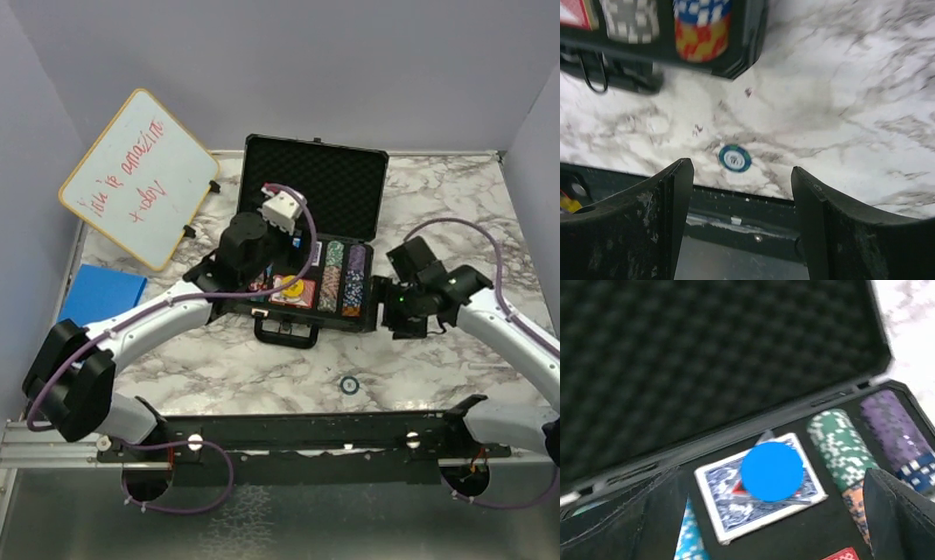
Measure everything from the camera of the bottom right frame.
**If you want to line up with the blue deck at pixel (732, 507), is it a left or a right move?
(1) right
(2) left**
2

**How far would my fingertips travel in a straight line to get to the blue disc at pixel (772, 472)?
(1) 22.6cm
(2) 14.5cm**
2

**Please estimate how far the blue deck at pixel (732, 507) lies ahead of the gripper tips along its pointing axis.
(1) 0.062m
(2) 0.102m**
1

